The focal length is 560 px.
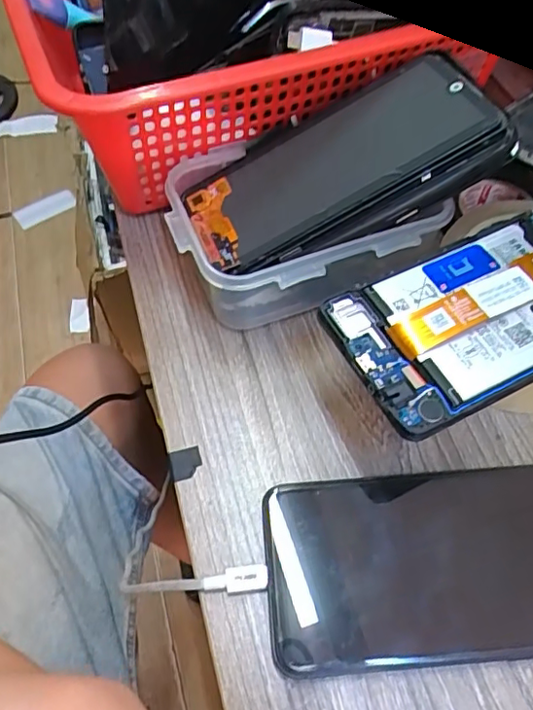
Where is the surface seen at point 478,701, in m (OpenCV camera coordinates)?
(0.081, 0.133, 0.214)

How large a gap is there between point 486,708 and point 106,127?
30.1 centimetres

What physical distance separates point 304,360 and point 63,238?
1.109 m

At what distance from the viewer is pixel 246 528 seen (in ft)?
0.818

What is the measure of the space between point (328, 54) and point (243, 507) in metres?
0.225

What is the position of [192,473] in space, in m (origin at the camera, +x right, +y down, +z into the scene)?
(-0.035, 0.056, 0.264)

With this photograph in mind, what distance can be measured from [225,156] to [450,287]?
14.7 centimetres

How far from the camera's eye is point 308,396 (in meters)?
0.284

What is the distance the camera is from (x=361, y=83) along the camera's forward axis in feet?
1.022

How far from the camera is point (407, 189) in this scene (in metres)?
0.265

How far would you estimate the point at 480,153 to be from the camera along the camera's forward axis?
0.260 meters

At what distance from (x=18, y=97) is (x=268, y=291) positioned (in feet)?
5.693

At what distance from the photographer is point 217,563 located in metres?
0.242

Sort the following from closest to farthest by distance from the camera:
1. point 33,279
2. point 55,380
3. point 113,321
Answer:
point 55,380 < point 113,321 < point 33,279

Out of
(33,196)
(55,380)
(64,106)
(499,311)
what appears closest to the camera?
(499,311)

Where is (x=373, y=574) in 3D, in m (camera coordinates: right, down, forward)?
(0.044, 0.090, 0.229)

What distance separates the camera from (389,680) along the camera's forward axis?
21.8cm

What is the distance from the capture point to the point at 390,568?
0.753 feet

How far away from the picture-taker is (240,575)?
234 mm

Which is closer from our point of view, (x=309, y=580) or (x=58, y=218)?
(x=309, y=580)

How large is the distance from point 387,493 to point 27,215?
4.572ft

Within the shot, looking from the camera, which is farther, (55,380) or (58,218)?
(58,218)
